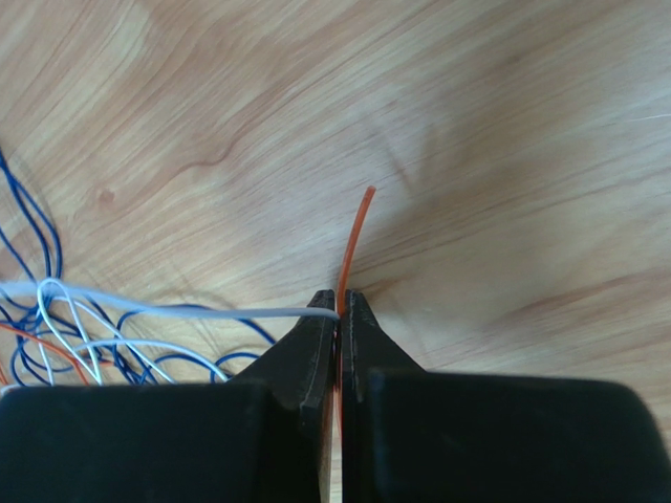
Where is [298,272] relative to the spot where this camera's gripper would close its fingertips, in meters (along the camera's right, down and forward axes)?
(-0.013, -0.009, 0.007)

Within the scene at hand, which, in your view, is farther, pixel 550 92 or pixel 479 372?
pixel 479 372

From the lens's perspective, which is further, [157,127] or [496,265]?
[157,127]

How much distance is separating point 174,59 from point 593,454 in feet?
0.472

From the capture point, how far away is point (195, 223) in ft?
0.539

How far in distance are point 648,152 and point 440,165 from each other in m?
0.046

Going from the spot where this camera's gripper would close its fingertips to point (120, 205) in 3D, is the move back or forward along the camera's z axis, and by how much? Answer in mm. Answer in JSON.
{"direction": "forward", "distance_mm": 26}

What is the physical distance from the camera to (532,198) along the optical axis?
11.4 cm

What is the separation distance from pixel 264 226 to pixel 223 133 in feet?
0.107

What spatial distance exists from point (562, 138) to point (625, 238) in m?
0.030

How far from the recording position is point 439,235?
0.422 ft

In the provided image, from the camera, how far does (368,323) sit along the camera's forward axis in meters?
0.110

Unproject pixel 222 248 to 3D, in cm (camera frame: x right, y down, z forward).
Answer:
(-4.1, -0.1, 16.5)

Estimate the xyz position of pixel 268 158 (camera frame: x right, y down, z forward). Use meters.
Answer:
(-0.020, -0.029, 0.139)

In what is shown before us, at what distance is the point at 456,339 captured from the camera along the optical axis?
14.3cm

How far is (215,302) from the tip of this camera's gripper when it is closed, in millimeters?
57

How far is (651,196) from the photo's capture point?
103 mm

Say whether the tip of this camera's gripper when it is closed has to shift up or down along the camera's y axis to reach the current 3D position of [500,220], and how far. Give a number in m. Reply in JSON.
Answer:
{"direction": "up", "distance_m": 0.025}

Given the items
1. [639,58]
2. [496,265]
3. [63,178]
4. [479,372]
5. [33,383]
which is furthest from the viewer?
[33,383]

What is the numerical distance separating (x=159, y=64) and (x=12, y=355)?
23.8 cm

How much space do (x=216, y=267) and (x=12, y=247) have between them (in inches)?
4.53

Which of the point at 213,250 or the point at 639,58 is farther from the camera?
the point at 213,250

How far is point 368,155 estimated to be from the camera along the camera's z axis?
12.6 cm

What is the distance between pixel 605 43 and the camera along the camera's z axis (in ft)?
0.306

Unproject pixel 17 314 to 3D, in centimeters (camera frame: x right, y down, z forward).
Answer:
(-17.7, 3.5, 25.0)

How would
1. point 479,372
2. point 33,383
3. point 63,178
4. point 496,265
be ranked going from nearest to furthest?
point 496,265 → point 479,372 → point 63,178 → point 33,383

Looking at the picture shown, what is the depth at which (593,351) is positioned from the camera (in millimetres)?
127
